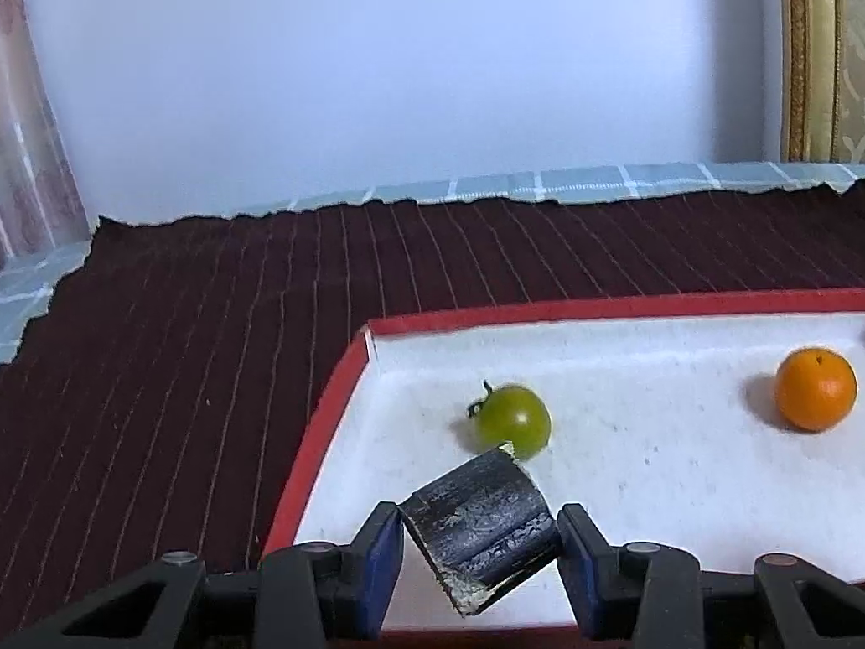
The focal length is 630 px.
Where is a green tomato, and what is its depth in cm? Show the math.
Pixel: (510, 417)
Opposite edges: (470, 405), (551, 431)
Apparent span = √((551 - 470)² + (431 - 405)²) = 85 px
True span ≈ 3.9 cm
Depth = focal length × true span / apparent span = 630 × 3.9 / 85 = 28.9 cm
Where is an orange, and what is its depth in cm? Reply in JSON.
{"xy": [815, 389], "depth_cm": 26.4}
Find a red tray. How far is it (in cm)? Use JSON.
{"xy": [653, 305], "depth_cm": 33.1}
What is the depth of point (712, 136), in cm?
81.5
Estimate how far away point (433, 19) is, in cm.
77.8
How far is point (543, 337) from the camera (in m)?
0.343
